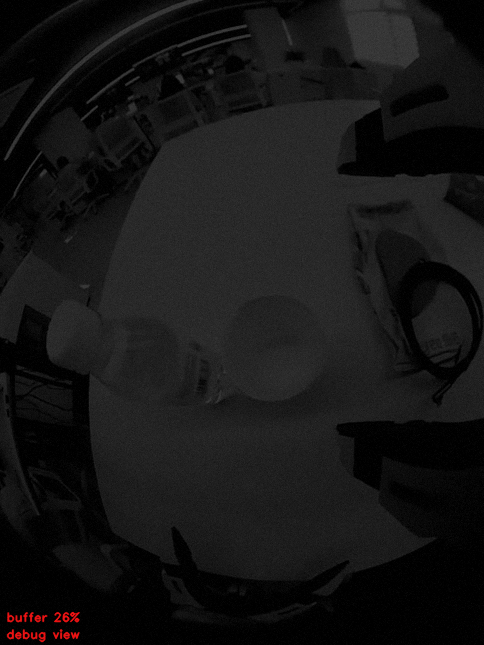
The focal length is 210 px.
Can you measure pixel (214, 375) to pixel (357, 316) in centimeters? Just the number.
15.8
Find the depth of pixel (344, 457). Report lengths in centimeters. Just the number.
7.9
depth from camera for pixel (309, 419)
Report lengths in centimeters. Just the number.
18.0
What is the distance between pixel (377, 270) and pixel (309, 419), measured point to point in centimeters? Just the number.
17.7
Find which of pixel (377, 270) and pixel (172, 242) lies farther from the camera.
pixel (172, 242)
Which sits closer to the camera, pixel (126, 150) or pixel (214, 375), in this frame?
pixel (214, 375)
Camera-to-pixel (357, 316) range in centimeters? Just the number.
20.7
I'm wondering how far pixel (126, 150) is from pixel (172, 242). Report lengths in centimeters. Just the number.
266.2
